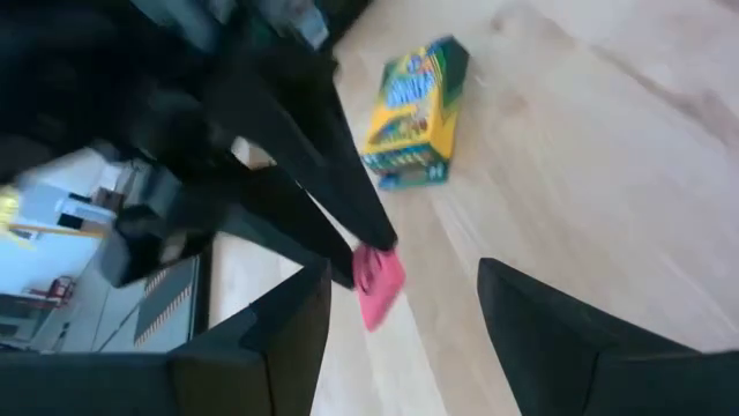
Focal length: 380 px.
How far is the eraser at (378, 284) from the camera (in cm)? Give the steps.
Physical size ≈ 2.6 cm
Endpoints: (378, 250), (378, 325)
Size in the image = 325 − 250 = 75 px
Depth = focal length × physical size ÷ size in the image = 380 × 2.6 ÷ 75 = 13.2 cm
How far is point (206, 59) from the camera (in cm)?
12.5
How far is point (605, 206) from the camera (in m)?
0.192
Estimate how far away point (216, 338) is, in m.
0.063
